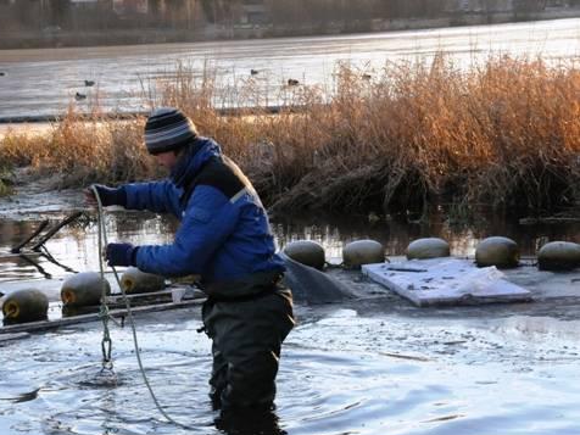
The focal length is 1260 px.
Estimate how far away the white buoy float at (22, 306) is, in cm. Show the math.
Opposite edges: (1, 306), (48, 306)
True size ≈ 37.3 cm
Size in the image = 48 - 1 = 47 px
Depth = focal length · true size / size in the image = 1260 · 37.3 / 47 = 1000.0 cm
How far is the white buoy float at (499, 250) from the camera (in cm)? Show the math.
Opposite edges: (474, 252), (519, 252)
True size ≈ 39.0 cm
Size in the image = 519 - 474 = 45 px
Depth = focal length · true size / size in the image = 1260 · 39.0 / 45 = 1092.0 cm
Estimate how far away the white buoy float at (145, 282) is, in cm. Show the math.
Opposite edges: (120, 281), (165, 281)
True size ≈ 38.3 cm
Size in the image = 165 - 120 = 45 px
Depth = focal length · true size / size in the image = 1260 · 38.3 / 45 = 1072.4 cm
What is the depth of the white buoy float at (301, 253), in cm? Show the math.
Opposite edges: (283, 247), (326, 261)
True size ≈ 40.0 cm
Size in the image = √((326 - 283)² + (261 - 247)²) = 45 px
Depth = focal length · true size / size in the image = 1260 · 40.0 / 45 = 1120.0 cm
